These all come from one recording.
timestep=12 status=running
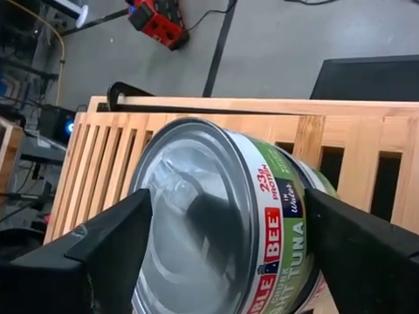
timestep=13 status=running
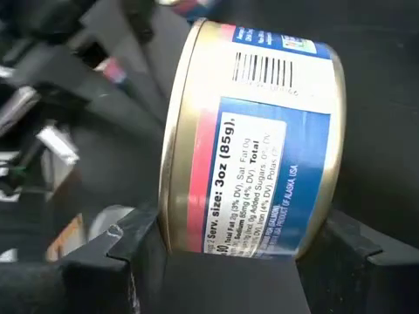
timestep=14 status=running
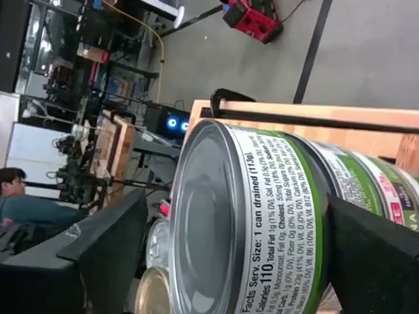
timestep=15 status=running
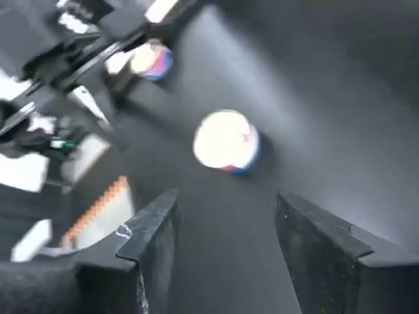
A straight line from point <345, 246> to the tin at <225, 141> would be 0.32 metres long.
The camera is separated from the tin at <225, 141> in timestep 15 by 0.39 metres.
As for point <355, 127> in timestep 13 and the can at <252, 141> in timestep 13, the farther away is point <355, 127> in timestep 13.
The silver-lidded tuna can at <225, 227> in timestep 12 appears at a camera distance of 0.09 metres.
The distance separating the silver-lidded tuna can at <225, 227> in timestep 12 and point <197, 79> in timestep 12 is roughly 1.74 metres.
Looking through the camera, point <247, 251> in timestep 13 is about 0.09 metres away.
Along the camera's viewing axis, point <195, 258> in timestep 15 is 0.42 metres out.
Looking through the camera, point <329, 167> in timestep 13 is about 0.07 metres away.
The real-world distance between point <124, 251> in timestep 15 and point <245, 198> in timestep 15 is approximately 0.34 metres.
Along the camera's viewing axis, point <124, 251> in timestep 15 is 0.06 metres out.
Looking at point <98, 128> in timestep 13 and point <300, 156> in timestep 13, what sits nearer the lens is point <300, 156> in timestep 13.
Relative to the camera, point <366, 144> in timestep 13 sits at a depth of 0.21 metres.
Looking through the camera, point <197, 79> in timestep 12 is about 1.76 metres away.
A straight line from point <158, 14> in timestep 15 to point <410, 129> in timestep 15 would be 0.63 metres long.
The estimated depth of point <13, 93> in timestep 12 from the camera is 3.86 metres.
